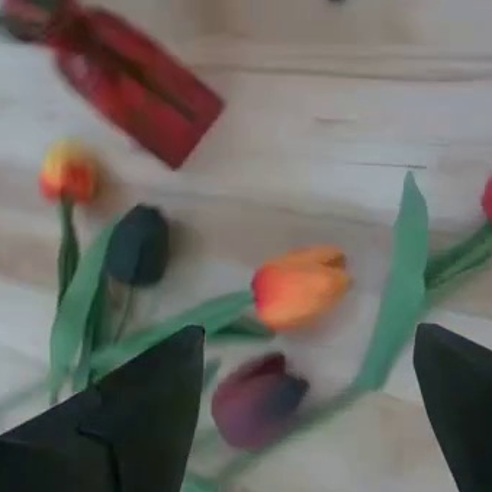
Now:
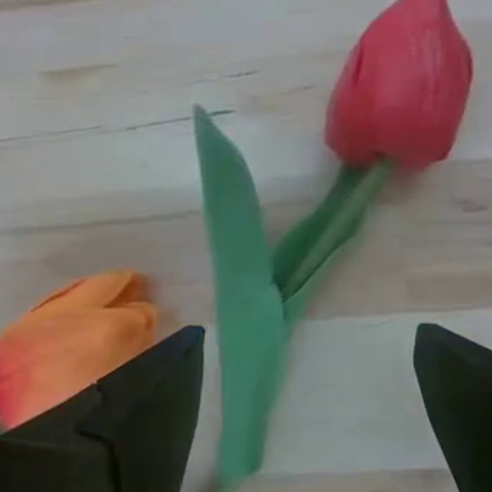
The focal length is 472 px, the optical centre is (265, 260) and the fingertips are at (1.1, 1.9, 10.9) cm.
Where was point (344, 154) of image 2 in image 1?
[489, 215]
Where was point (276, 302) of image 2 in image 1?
[422, 290]
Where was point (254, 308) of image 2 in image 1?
[407, 289]
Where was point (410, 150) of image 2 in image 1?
out of view
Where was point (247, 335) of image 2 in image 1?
[398, 303]
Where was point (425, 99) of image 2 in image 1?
out of view
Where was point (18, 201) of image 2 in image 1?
[281, 190]
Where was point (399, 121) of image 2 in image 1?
out of view
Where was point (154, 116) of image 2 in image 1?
[375, 160]
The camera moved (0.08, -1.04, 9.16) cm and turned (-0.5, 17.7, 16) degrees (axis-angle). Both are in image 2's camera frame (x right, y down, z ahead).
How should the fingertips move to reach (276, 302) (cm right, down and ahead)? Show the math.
Same point in image 1: (422, 290)
Lens distortion: small
Corrected for the turn = (422, 290) rotated by (0.5, -17.7, -16) degrees = (274, 262)
Shift in y = 262 − 302 = -40 px
Pixels from centre = 262 − 260 = 2 px
Depth = (focal length × move down − pixels from centre × move ahead) / shift = (472 × (-1.04) − 2 × 9.16) / (-40) = (-490.88 − 18.32) / (-40) = -509.2 / (-40) = 12.7 cm
Right of the camera = (x − centre x) × depth / focal length = (276 − 265) × 12.7 / 472 = 0.3 cm
Down from the camera = (y − centre y) × depth / focal length = (302 − 260) × 12.7 / 472 = 1.1 cm
Offset = (right, down, depth) − fingertips = (0.3, 1.1, 12.7) − (1.1, 1.9, 10.9) = (-0.8, -0.8, 1.8) cm
Between the fingers? no
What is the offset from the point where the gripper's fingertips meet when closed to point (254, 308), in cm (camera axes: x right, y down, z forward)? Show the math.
Same point in image 1: (407, 289)
Lens distortion: small
Corrected for the turn = (407, 289) rotated by (0.5, -17.7, -16) degrees = (261, 265)
Shift in y = 265 − 308 = -43 px
Pixels from centre = 265 − 260 = 5 px
Depth = (focal length × move down − pixels from centre × move ahead) / shift = (472 × (-1.04) − 5 × 9.16) / (-43) = (-490.88 − 45.8) / (-43) = -536.68 / (-43) = 12.5 cm
Right of the camera = (x − centre x) × depth / focal length = (254 − 265) × 12.5 / 472 = -0.3 cm
Down from the camera = (y − centre y) × depth / focal length = (308 − 260) × 12.5 / 472 = 1.3 cm
Offset = (right, down, depth) − fingertips = (-0.3, 1.3, 12.5) − (1.1, 1.9, 10.9) = (-1.4, -0.6, 1.6) cm
Between the fingers? no
